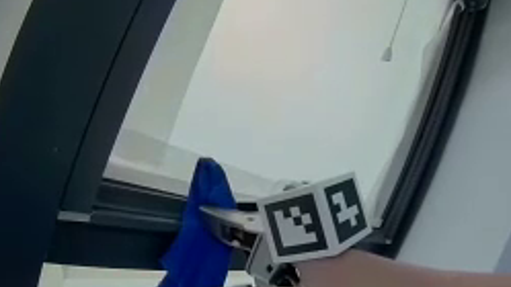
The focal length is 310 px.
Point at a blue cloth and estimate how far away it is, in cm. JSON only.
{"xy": [195, 261], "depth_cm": 37.1}
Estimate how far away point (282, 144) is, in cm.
55.6
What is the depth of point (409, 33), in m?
0.734
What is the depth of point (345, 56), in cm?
59.8
